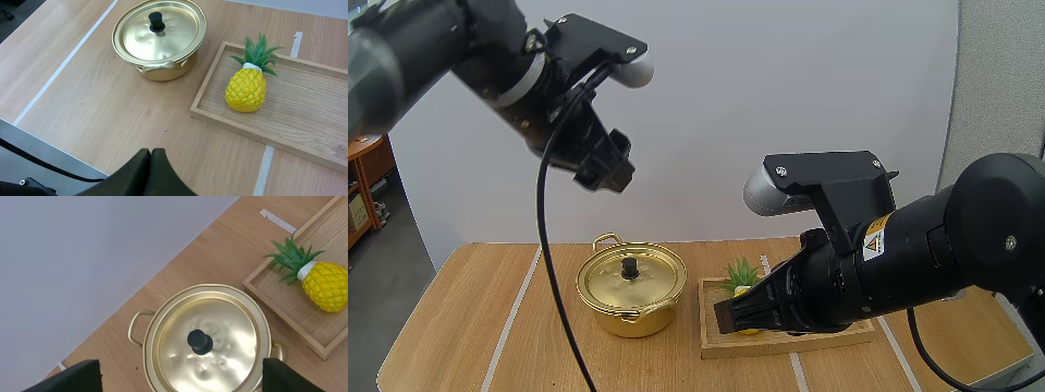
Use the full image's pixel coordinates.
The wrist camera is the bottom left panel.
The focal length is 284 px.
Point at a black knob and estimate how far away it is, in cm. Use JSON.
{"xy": [199, 341], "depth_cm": 33.7}
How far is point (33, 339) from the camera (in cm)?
44.0
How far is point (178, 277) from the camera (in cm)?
50.8
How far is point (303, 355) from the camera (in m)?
0.392
